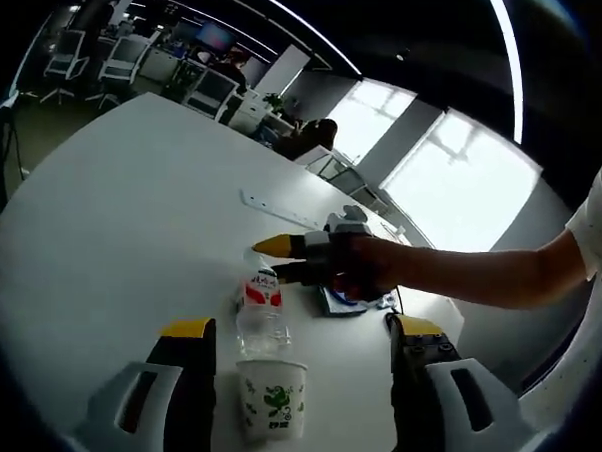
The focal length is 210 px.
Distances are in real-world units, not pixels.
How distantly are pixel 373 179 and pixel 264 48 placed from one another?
15.818 ft

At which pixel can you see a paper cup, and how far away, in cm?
[268,397], 13.5 cm

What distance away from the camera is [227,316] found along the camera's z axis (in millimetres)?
235

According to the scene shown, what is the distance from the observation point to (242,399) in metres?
0.140

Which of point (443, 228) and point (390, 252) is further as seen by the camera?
point (443, 228)

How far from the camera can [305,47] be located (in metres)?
3.968

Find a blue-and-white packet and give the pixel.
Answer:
(338, 297)

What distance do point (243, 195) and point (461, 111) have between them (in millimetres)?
3382

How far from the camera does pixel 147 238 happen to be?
229 mm

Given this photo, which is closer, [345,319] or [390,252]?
[390,252]

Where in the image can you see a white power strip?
(278, 206)

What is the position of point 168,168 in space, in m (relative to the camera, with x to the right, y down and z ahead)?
(-0.278, -0.121, 0.366)

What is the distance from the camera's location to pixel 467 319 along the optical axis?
5.169 ft

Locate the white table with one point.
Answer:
[108,219]

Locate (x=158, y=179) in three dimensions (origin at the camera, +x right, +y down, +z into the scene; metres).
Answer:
(-0.267, -0.087, 0.322)

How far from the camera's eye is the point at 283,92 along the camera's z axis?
5.149 metres

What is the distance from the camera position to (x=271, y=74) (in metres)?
4.477

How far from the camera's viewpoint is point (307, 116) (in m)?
4.724

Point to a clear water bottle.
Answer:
(260,311)

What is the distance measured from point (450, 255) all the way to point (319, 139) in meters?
1.765

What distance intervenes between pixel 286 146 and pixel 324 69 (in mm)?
4812
